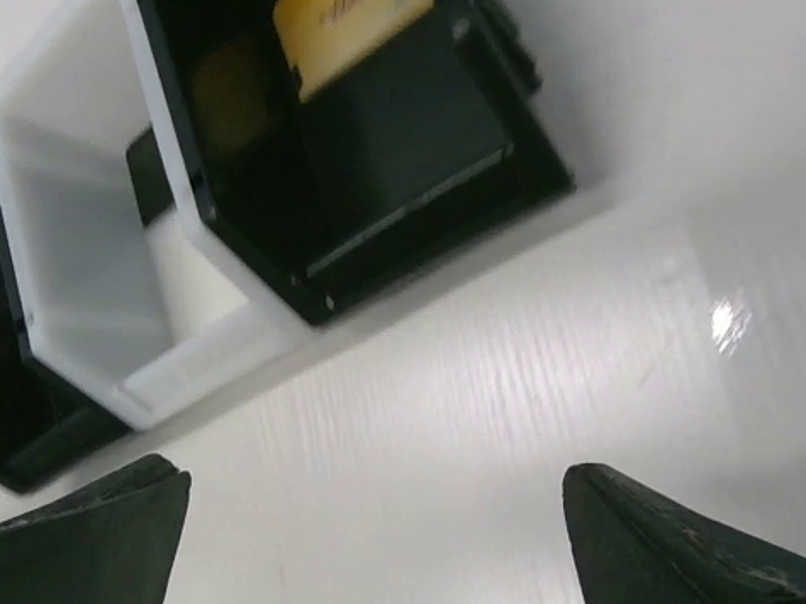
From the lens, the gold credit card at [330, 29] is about 0.300 metres away.
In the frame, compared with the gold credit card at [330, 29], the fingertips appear lower.
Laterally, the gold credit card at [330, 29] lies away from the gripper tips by 0.025 metres to the left.
